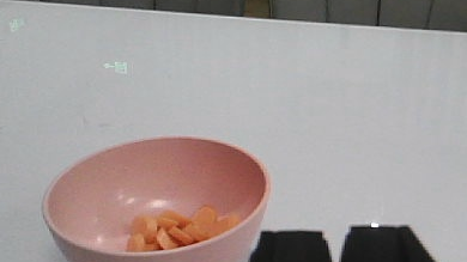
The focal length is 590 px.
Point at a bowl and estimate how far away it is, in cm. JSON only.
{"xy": [125, 182], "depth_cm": 41.1}
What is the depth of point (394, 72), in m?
0.734
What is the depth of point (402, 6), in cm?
130.5
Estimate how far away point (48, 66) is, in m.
0.699
